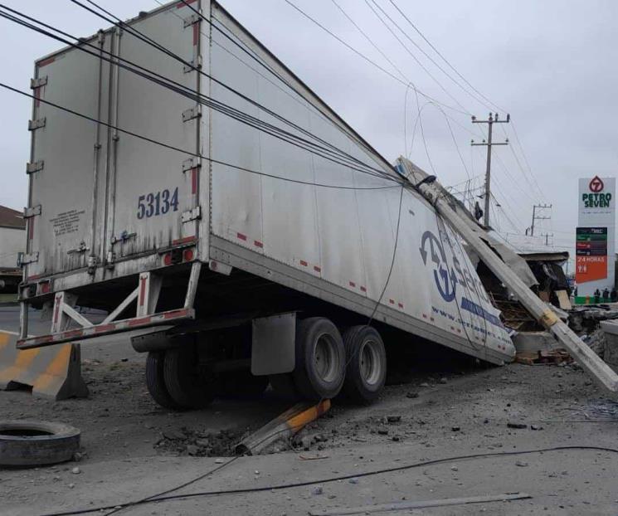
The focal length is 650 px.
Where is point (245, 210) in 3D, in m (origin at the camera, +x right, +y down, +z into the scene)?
(-0.66, -0.50, 6.77)

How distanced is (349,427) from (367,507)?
10.4 feet

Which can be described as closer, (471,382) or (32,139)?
(32,139)

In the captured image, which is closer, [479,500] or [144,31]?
[479,500]

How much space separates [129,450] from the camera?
6.89 metres

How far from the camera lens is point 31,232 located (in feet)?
25.0

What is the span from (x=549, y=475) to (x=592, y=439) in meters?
1.66

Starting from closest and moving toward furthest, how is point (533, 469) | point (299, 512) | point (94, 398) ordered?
point (299, 512), point (533, 469), point (94, 398)

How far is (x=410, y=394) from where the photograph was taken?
10.0 meters

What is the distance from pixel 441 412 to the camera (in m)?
8.39

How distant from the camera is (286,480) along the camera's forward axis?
17.9ft

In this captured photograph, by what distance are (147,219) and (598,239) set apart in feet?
85.1

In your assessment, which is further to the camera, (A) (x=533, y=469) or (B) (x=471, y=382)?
(B) (x=471, y=382)

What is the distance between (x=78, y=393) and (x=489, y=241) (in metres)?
10.6

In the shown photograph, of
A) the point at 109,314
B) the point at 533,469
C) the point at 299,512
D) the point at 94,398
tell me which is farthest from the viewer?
the point at 94,398

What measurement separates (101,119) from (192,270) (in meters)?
2.22

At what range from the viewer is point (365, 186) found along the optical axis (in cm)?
953

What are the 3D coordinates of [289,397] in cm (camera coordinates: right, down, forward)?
(-24, 178, 826)

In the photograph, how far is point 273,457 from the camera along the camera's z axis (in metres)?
6.41

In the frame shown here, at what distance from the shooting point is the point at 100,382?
36.6ft

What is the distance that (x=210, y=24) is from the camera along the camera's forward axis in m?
6.51

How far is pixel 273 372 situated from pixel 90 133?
3.41 meters

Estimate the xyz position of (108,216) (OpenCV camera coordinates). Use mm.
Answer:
(-2134, -437, 6902)
